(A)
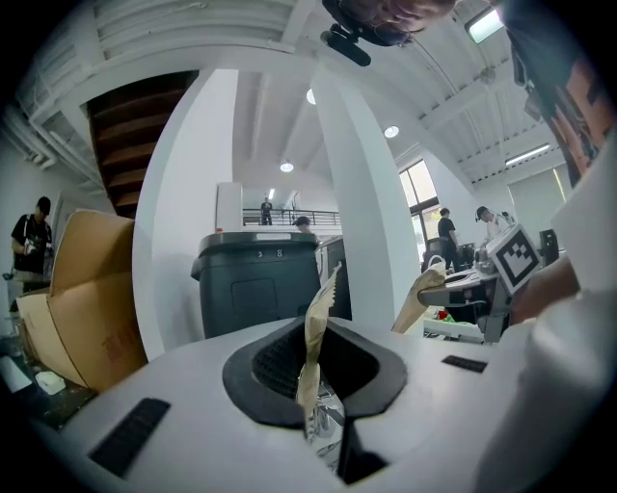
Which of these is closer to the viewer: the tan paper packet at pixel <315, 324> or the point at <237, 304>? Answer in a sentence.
Between the tan paper packet at pixel <315, 324> and the point at <237, 304>, the one more in the foreground is the tan paper packet at pixel <315, 324>.

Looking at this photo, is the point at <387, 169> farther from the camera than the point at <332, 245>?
No.

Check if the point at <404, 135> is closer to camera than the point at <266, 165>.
Yes.

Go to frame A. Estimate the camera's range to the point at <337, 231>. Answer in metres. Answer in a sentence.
The z-distance from the camera to the point at <337, 231> is 7.01 metres.

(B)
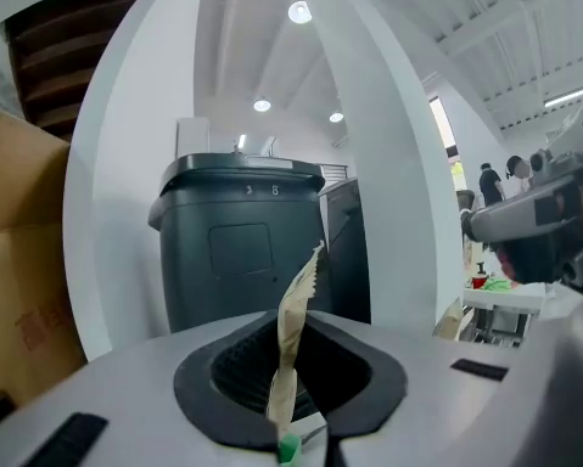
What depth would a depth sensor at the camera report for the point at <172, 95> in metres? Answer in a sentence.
Looking through the camera, the point at <172, 95> is about 0.95 metres away.

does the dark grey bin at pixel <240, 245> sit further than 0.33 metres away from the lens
Yes.

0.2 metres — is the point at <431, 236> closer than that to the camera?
No.

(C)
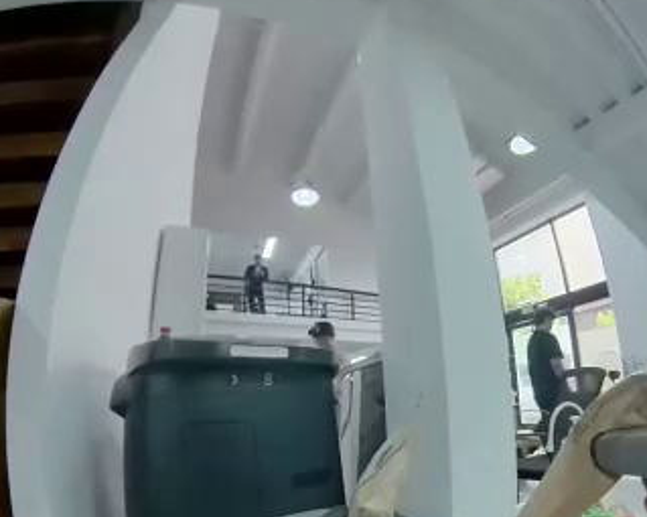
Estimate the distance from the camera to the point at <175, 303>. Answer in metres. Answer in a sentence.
The point at <175, 303> lies at roughly 1.59 metres from the camera.

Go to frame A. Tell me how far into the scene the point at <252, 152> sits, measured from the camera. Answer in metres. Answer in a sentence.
The distance between the lens and the point at <252, 152> is 5.13 metres.

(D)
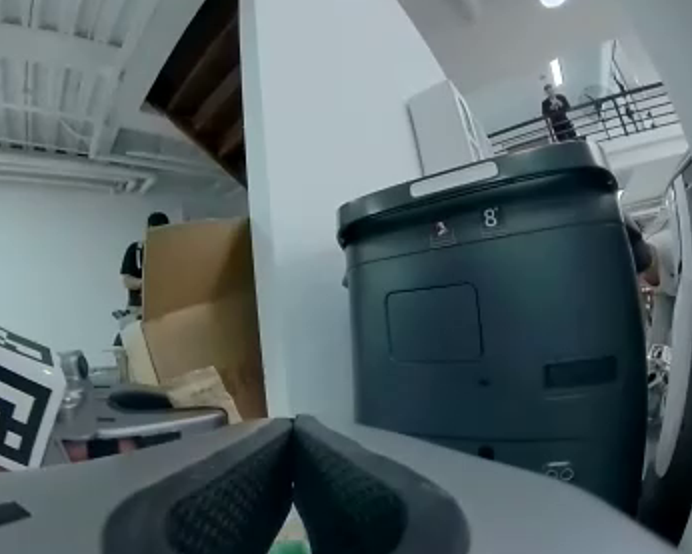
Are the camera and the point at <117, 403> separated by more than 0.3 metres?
No.

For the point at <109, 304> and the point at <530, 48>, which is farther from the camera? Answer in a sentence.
Of the point at <109, 304> and the point at <530, 48>, the one with the larger depth is the point at <530, 48>.

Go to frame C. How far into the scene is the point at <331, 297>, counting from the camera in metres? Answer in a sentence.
Along the camera's viewing axis, the point at <331, 297> is 6.79 metres out.

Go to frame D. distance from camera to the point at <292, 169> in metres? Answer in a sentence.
The distance from the camera to the point at <292, 169> is 0.80 metres.

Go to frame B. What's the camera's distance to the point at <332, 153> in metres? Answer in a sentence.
Measured from the camera, the point at <332, 153> is 6.53 metres away.

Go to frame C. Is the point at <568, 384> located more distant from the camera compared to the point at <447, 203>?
Yes.

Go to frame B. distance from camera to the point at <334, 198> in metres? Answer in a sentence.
The camera sees the point at <334, 198> at a depth of 0.95 metres.

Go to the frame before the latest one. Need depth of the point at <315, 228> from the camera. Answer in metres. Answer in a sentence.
The distance between the camera and the point at <315, 228> comes out to 6.99 metres.

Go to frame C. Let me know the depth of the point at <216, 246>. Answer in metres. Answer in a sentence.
Seen from the camera, the point at <216, 246> lies at a depth of 6.67 metres.

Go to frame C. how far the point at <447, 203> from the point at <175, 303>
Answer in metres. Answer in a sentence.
The 3D distance between the point at <447, 203> and the point at <175, 303> comes to 1.44 metres.

